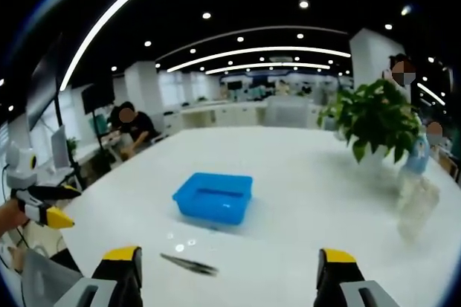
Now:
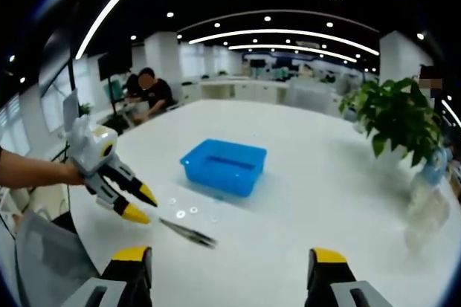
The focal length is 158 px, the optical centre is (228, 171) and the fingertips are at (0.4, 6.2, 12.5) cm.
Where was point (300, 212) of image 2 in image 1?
[292, 229]
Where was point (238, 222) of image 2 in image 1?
[234, 249]
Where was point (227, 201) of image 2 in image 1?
[222, 230]
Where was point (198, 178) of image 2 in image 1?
[192, 211]
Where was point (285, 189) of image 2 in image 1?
[274, 210]
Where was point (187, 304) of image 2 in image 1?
out of view
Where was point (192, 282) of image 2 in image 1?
out of view
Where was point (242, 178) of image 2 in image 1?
[232, 207]
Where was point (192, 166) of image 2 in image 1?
[185, 201]
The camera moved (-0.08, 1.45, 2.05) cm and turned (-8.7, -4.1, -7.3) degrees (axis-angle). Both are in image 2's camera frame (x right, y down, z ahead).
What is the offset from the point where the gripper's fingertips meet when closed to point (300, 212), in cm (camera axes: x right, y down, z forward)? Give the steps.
Match in image 1: (292, 229)
Lens distortion: too large to triangulate
Depth ≈ 27.6 cm
Right of the camera ≈ 13.9 cm
Down from the camera ≈ 7.8 cm
From the fingertips = (right, down, depth) − fingertips = (13.9, 7.8, 27.6) − (0.4, 6.2, 12.5) = (13.5, 1.6, 15.1) cm
If I closed now, would that point be between the fingertips? no
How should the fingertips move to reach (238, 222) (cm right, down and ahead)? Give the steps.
Match in image 1: (234, 249)
Lens distortion: small
Without the rotation = (234, 249) rotated by (8.7, 4.1, 7.3) degrees = (237, 222)
Shift in x = 237 − 238 = -1 px, too small to triangulate
Depth ≈ 26.9 cm
Right of the camera ≈ 1.6 cm
Down from the camera ≈ 9.0 cm
From the fingertips = (right, down, depth) − fingertips = (1.6, 9.0, 26.9) − (0.4, 6.2, 12.5) = (1.2, 2.8, 14.4) cm
If I closed now, would that point be between the fingertips? no
